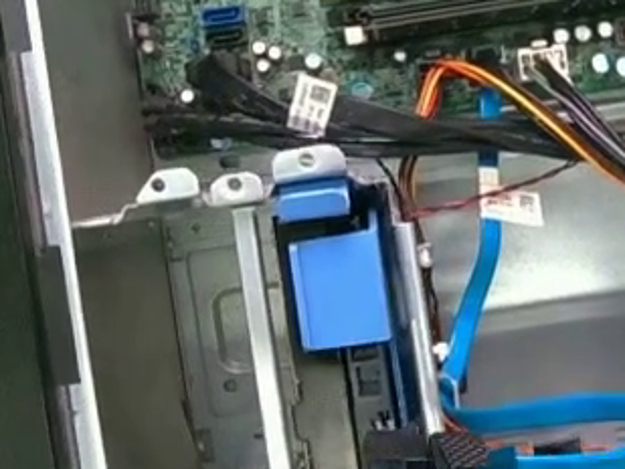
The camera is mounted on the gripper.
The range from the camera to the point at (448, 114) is 32.9 cm.
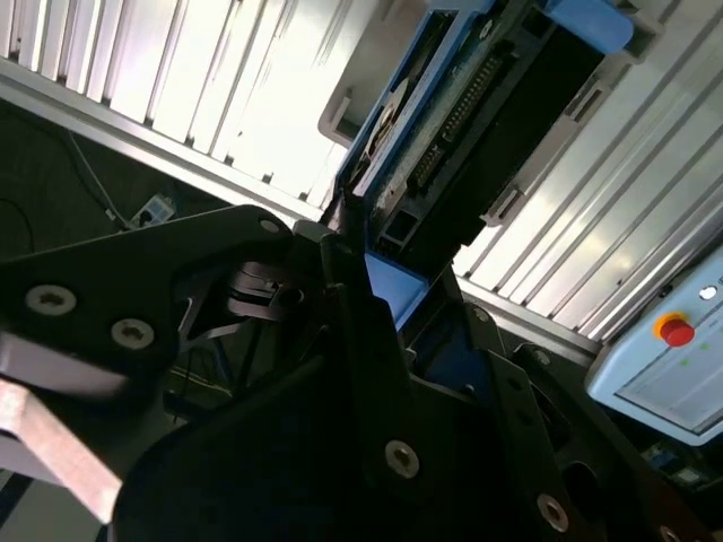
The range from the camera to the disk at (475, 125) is 11.2 cm.
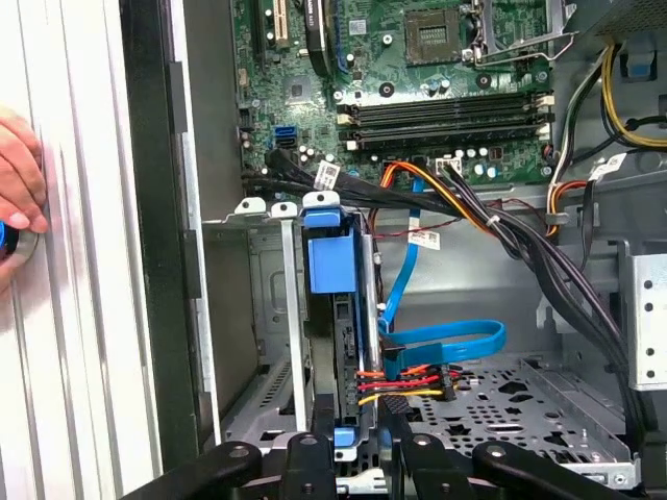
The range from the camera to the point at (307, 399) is 21.0 cm.
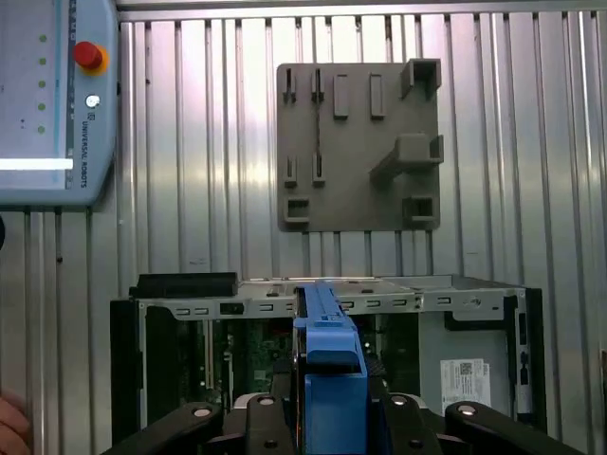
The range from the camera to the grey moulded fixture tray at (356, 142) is 48.2 cm.
